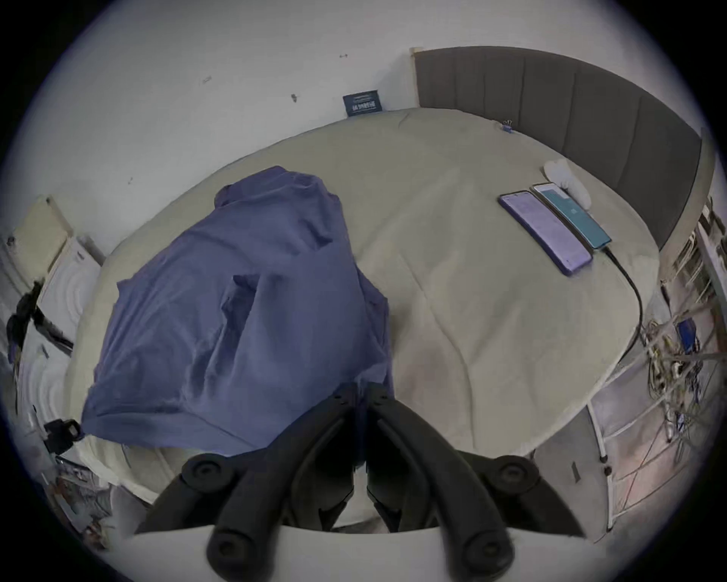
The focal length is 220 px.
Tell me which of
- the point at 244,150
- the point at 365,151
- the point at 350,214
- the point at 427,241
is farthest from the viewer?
the point at 244,150

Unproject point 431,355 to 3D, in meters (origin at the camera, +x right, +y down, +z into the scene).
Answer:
(0.059, 0.056, 0.176)

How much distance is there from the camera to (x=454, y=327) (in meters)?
0.185

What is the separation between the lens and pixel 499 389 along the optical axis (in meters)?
0.146

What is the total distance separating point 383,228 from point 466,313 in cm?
14.9

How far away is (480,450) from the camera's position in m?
0.123

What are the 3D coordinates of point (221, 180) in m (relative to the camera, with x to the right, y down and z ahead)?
(-0.521, -0.407, 0.611)

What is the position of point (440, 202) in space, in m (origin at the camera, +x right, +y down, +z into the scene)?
(0.113, -0.130, 0.284)

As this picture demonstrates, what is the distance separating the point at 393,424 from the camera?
68 mm

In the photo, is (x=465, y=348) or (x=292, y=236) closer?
(x=465, y=348)

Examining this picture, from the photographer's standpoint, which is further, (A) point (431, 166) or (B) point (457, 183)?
(A) point (431, 166)

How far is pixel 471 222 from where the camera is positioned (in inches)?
10.02

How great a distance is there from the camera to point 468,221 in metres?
0.257

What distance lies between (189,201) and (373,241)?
80.7 cm

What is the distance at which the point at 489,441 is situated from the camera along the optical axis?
125 mm

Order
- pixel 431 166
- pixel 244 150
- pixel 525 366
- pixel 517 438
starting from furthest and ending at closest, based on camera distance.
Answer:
pixel 244 150 > pixel 431 166 > pixel 525 366 > pixel 517 438

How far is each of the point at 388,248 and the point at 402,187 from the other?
140 mm

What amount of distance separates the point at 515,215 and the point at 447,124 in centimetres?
44.1

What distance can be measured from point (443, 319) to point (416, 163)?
0.322 meters

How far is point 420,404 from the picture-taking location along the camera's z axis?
15.5 centimetres

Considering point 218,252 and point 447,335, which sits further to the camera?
point 218,252

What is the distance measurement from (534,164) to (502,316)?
401 millimetres

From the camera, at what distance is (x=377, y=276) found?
0.758 ft
